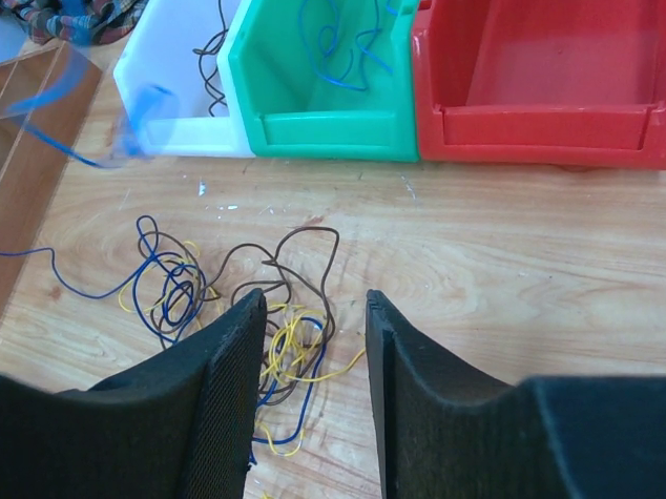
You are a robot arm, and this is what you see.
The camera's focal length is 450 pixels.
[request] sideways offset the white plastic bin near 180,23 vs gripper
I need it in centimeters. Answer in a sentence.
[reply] The side-to-side move that centers the gripper on the white plastic bin near 180,23 is 12.5 centimeters to the left.
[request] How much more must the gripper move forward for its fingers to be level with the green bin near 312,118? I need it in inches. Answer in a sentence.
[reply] The approach-axis offset between the TCP and the green bin near 312,118 is 6.2 inches.
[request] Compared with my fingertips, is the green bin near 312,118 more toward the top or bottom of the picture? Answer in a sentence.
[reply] The green bin near 312,118 is closer to the top edge than the fingertips.
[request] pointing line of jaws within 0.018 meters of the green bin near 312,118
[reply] no
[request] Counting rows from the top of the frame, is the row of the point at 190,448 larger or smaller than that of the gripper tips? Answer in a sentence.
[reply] The row number is larger for the point at 190,448.
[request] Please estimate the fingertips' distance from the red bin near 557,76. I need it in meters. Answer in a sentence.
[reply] From the end effector fingertips to the red bin near 557,76 it is 0.214 meters.
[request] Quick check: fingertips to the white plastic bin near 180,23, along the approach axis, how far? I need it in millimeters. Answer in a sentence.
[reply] The along-axis distance from the fingertips to the white plastic bin near 180,23 works out to 302 millimeters.
